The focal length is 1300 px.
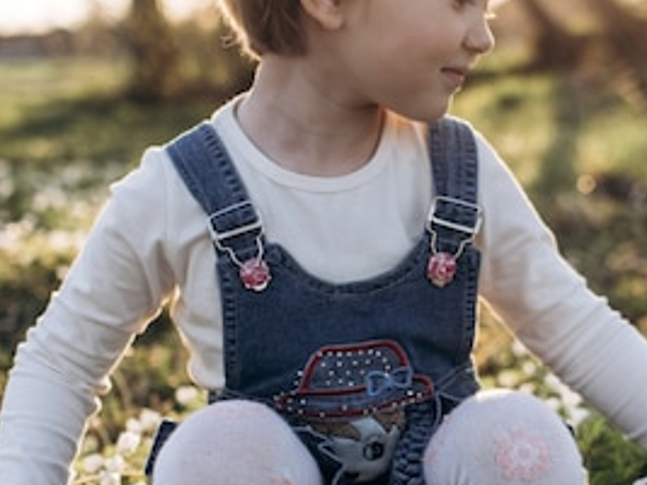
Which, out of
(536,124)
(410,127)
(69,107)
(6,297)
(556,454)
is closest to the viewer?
(556,454)

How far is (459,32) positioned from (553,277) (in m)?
0.53

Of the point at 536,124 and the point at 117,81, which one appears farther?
the point at 117,81

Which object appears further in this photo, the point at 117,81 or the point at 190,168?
the point at 117,81

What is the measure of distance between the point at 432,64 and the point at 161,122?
450 inches

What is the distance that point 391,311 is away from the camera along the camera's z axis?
2.25 m

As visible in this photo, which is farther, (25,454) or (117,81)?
(117,81)

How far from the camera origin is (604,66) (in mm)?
14911

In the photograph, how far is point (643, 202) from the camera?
6.41m

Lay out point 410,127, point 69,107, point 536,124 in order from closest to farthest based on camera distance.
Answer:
1. point 410,127
2. point 536,124
3. point 69,107

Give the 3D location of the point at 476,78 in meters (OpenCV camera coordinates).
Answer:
(1.92, -2.06, 16.17)

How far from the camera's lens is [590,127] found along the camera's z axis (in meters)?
10.3

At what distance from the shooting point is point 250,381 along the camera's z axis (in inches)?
89.0

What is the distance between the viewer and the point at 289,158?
232 cm

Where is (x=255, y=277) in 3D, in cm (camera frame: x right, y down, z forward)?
(-11, 6, 220)

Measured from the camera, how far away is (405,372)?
7.41ft

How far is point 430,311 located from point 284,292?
26 centimetres

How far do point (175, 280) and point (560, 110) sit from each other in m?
10.00

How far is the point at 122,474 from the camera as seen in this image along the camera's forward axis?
2.71m

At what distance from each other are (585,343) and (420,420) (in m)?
0.36

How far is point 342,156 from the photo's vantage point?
2.33m

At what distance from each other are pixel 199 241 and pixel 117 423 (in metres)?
1.32

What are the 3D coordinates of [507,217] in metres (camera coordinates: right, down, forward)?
(0.34, -0.05, 2.36)
